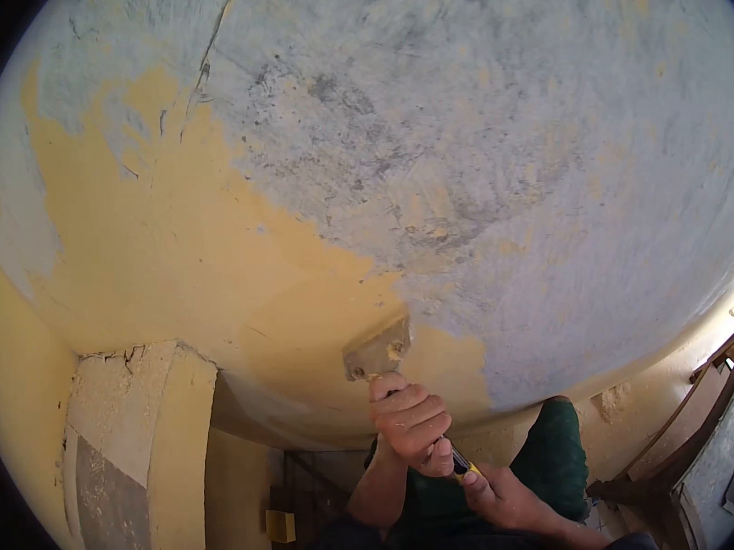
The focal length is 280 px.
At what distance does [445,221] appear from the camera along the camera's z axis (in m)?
0.166

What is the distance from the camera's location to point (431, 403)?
0.760 feet

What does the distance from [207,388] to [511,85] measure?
442 millimetres

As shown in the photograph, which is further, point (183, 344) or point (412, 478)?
point (412, 478)

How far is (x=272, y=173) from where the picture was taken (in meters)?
0.139

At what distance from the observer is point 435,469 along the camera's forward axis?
200 mm

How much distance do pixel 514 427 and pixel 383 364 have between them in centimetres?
108.8

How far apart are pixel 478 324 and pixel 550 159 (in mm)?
173

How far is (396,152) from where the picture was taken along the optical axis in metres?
0.132

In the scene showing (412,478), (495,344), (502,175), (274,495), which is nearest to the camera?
(502,175)

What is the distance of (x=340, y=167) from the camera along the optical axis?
139 millimetres

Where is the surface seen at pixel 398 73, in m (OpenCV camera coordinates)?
(0.012, -0.089, 0.101)

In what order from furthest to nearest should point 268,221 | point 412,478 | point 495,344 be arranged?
1. point 412,478
2. point 495,344
3. point 268,221

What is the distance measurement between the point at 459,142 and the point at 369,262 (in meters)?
0.099

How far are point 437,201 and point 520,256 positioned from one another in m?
0.085

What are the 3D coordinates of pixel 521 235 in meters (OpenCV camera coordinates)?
(0.106, -0.027, 0.173)

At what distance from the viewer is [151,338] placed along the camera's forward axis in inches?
12.56

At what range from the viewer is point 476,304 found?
232 millimetres

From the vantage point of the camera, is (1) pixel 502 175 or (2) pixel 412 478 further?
(2) pixel 412 478

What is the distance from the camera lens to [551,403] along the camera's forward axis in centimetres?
58.8

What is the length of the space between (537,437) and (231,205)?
809 millimetres

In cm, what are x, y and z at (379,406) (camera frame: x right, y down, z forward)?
(1.0, 12.0, 23.8)

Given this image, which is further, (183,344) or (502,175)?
(183,344)
